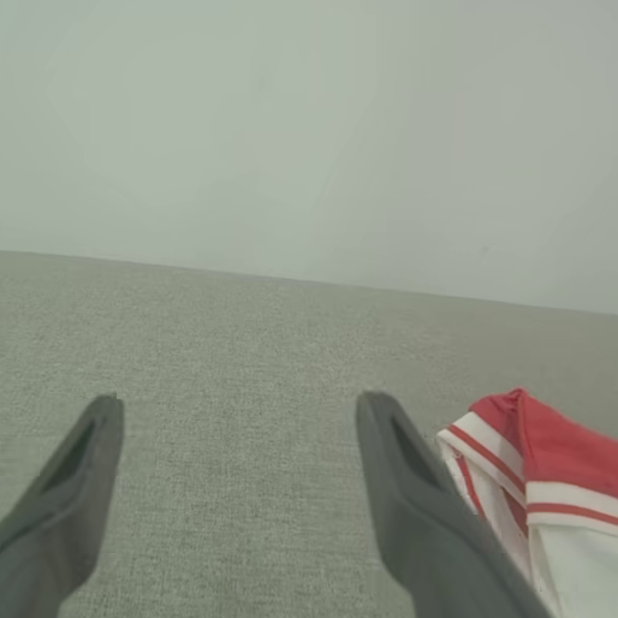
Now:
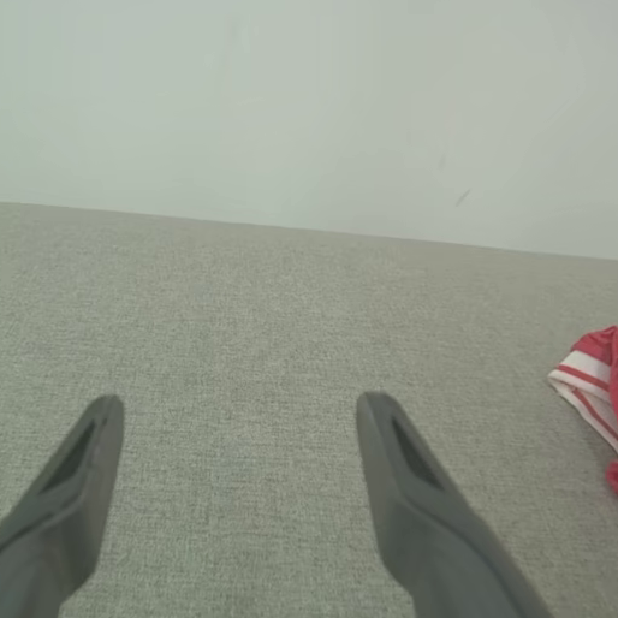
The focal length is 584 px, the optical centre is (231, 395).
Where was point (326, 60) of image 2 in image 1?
[343, 91]
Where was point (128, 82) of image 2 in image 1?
[143, 111]
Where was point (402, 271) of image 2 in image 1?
[420, 311]
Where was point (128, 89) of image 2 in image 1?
[143, 118]
